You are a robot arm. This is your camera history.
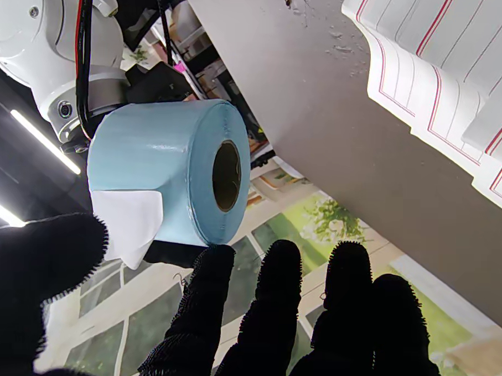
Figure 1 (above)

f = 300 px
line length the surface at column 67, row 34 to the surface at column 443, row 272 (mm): 540
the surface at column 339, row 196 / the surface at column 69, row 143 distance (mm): 577
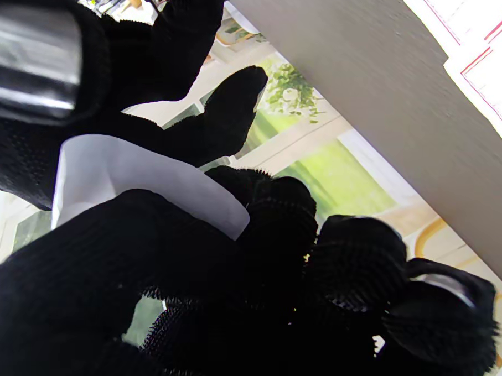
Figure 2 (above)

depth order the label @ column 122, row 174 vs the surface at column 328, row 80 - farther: surface at column 328, row 80
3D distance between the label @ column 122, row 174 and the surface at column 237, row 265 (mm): 46
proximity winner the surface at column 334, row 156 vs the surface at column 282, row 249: surface at column 282, row 249
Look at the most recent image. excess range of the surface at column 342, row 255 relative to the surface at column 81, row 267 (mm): 20
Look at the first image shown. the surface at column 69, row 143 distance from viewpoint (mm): 253
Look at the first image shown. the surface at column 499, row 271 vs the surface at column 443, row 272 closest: surface at column 499, row 271
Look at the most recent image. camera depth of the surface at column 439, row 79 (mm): 282
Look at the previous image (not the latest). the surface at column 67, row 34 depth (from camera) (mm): 235
